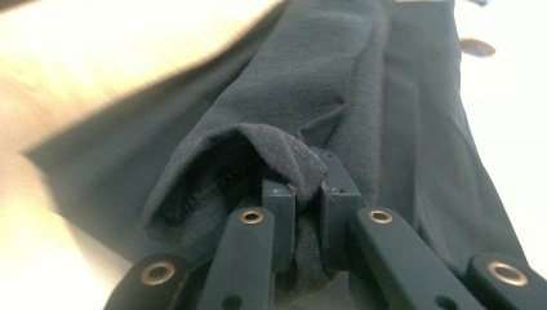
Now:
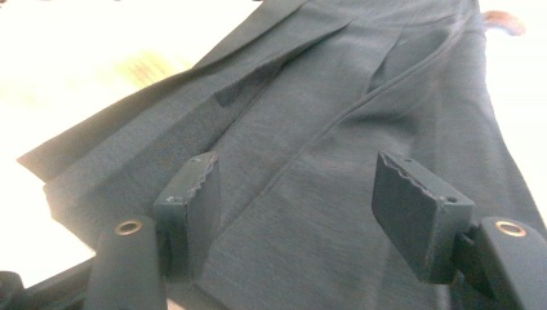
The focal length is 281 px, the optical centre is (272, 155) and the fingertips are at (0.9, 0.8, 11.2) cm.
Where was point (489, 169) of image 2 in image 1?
[459, 171]
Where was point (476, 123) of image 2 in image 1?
[450, 135]
